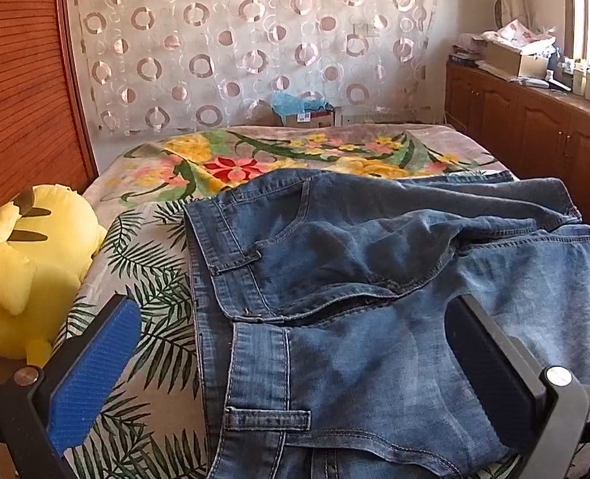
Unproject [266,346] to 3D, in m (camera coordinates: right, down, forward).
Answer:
(-0.021, 0.079, 0.259)

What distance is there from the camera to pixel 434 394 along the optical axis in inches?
9.16

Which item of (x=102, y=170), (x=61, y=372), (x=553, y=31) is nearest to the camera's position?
(x=61, y=372)

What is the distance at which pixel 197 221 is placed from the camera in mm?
447

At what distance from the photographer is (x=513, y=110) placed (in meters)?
1.524

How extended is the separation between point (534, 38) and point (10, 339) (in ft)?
7.816

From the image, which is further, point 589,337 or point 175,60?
point 175,60

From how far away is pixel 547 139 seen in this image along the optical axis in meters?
1.329

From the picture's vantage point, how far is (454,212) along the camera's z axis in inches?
16.06

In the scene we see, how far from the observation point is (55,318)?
19.90 inches

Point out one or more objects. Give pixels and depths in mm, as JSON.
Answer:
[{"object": "floral bedspread", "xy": [301, 155], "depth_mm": 1311}, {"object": "yellow plush toy", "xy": [23, 273], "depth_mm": 460}]

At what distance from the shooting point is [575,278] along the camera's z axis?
12.56 inches

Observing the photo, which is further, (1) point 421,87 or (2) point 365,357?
(1) point 421,87

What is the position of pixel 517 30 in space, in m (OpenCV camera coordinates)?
(1.269, -1.136, 1.529)

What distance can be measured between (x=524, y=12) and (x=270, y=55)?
5.154 feet

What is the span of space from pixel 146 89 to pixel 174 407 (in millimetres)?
2069

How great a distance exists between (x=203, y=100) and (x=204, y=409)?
2.039m

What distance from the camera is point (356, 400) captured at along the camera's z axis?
22.3cm
